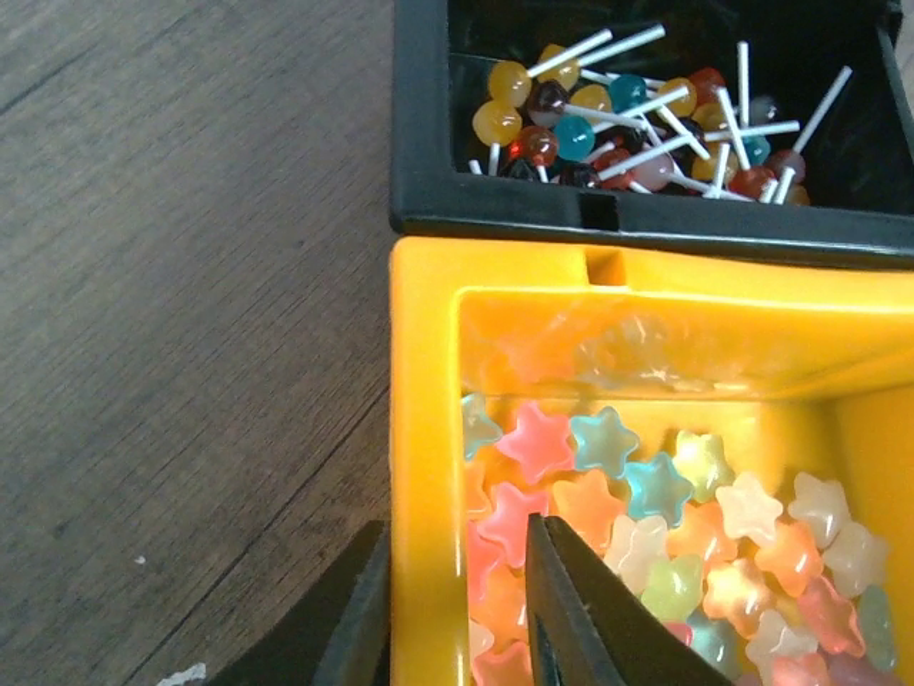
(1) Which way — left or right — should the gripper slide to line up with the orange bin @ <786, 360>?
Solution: right
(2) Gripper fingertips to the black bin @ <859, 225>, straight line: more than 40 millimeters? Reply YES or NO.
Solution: YES
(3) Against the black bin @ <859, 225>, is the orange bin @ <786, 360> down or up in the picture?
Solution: down
